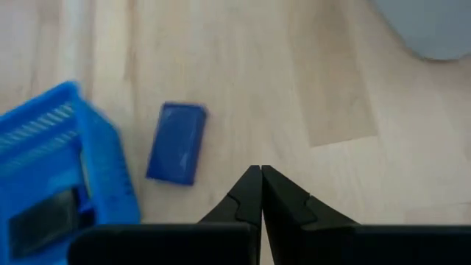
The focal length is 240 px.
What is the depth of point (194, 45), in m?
0.223
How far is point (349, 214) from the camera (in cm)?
15.8
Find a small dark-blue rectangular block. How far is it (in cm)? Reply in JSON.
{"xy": [182, 120], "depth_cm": 18.4}
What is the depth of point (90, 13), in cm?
26.6
